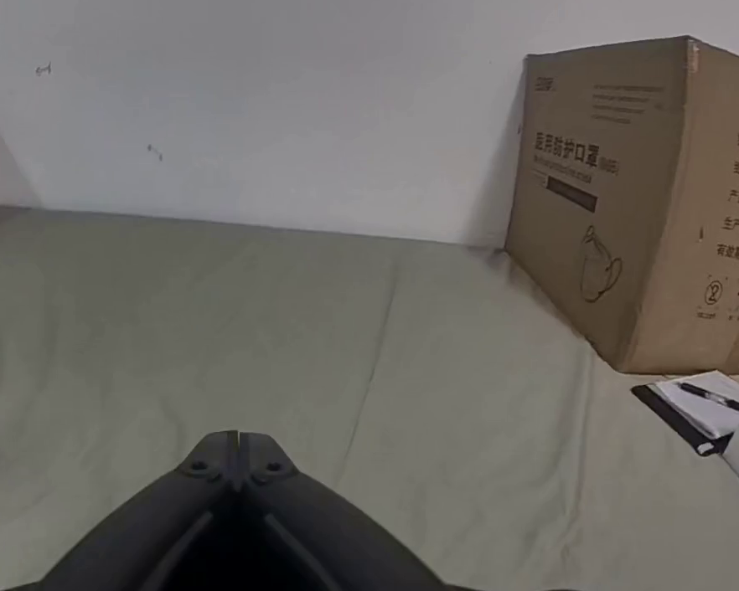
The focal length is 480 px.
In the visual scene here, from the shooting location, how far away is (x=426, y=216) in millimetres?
1210

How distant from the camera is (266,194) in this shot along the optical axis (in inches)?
45.09

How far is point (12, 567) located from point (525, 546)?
41.4cm

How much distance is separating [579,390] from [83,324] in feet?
2.279

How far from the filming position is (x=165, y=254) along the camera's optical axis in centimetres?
87.8

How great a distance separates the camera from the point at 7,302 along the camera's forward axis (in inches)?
22.80

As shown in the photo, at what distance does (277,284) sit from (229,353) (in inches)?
9.88

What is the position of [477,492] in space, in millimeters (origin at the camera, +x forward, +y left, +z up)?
(442, -112, -189)

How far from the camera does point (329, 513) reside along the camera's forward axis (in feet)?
0.257

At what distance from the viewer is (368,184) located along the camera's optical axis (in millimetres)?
1163

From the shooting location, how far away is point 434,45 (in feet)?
3.442

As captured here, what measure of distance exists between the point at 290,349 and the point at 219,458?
54.6 cm

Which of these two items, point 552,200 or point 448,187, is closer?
point 552,200

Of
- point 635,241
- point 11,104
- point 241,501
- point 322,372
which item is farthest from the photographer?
point 11,104

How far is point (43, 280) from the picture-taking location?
2.215 ft

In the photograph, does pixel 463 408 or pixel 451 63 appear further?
pixel 451 63

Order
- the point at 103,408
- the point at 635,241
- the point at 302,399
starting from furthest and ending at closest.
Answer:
1. the point at 635,241
2. the point at 302,399
3. the point at 103,408

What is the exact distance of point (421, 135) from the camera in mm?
1131

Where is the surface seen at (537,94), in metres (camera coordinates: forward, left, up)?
(1.040, -0.421, 0.452)

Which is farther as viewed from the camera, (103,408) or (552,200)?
(552,200)

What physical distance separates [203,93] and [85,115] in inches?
12.97

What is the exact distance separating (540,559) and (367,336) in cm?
40.6

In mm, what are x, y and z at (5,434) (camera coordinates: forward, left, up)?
(359, 342, -152)
